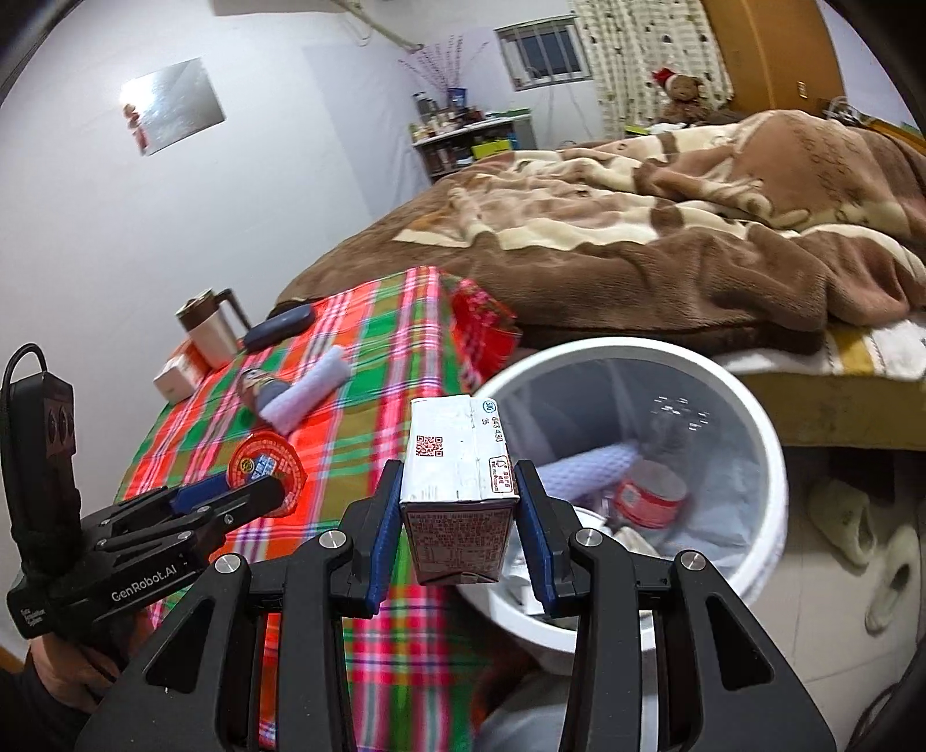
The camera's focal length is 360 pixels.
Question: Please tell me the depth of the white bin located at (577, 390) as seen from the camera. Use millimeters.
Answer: 307 mm

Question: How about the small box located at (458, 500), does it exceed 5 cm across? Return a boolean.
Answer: false

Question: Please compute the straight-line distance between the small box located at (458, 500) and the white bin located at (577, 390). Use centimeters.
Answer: 23.5 cm

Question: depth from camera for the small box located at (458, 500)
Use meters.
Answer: 0.101 m

